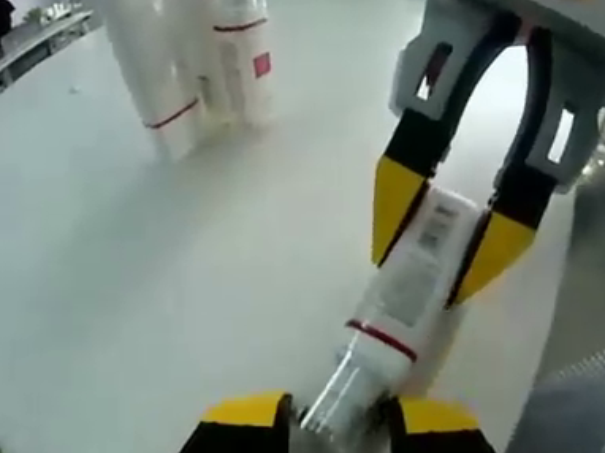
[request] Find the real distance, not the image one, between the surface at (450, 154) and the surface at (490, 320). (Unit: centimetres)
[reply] 12.3
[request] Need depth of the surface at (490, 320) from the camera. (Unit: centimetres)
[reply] 13.3
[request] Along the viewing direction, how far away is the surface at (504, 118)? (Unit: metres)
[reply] 0.241
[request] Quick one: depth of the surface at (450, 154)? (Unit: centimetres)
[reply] 21.1
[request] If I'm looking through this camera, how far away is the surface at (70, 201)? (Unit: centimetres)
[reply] 21.8
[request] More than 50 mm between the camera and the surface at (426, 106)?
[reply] yes
